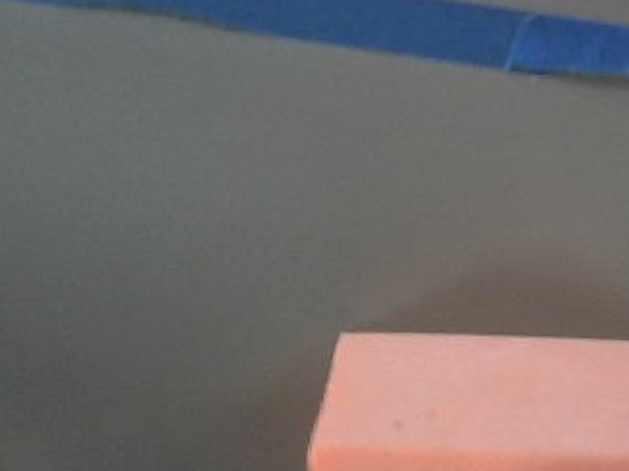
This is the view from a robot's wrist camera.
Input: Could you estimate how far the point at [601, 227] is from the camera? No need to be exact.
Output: The camera is 0.15 m from the point at [601, 227].
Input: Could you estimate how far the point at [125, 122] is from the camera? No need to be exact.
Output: The camera is 0.16 m from the point at [125, 122].
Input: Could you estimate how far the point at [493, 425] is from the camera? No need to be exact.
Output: The camera is 0.10 m from the point at [493, 425].
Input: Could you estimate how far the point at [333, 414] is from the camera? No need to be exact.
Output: The camera is 0.11 m from the point at [333, 414].
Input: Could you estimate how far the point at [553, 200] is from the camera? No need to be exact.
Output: The camera is 0.15 m from the point at [553, 200].
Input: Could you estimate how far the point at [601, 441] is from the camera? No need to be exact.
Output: The camera is 0.10 m from the point at [601, 441].
